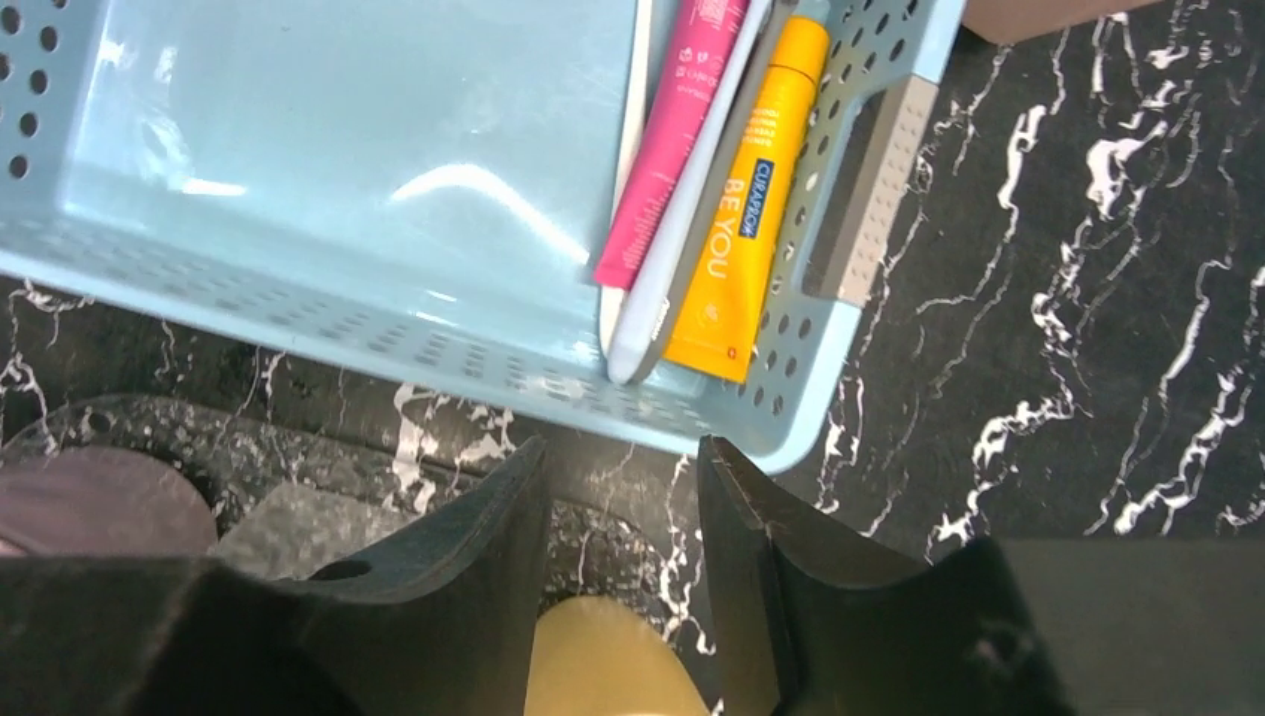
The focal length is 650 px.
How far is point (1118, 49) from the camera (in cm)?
32.0
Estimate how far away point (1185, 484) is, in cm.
36.9
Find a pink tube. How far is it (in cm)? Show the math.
Location: (661, 148)
Edge pixels: (644, 132), (691, 148)
Apparent size = sqrt((691 - 644)^2 + (148 - 132)^2) = 50 px
Physical size ≈ 2.0 cm
Depth = focal length * physical size / apparent size = 650 * 2.0 / 50 = 26.0 cm
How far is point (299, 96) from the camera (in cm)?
25.0
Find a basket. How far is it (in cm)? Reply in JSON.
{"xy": [305, 172], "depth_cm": 25.4}
